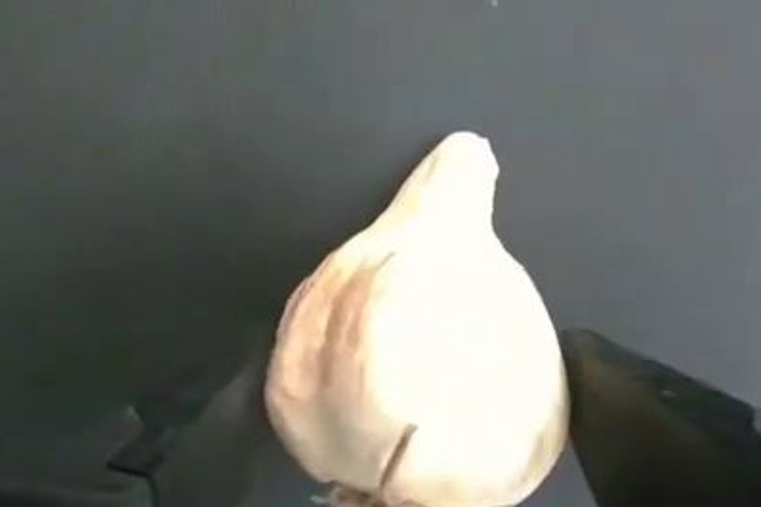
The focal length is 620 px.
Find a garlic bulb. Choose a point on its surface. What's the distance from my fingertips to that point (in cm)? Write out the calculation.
Where the fingertips would meet: pixel (424, 355), depth ~ 10.9 cm
Garlic bulb: pixel (418, 387), depth ~ 8.5 cm
Forward = object depth - fingertip depth = 8.5 - 10.9 = -2.4 cm
Right of the fingertips ~ -0.3 cm
Down from the fingertips ~ 0.0 cm
Straight-line distance = sqrt(forward**2 + right**2 + down**2) = sqrt((-2.4)**2 + (-0.3)**2 + 0.0**2) = 2.4 cm
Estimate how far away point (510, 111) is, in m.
0.123
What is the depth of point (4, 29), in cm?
10.9
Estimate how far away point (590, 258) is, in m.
0.127
